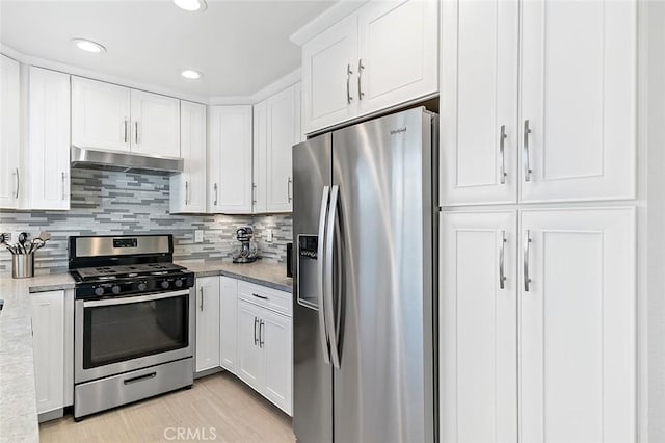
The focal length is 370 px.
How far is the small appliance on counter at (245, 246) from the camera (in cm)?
364.1
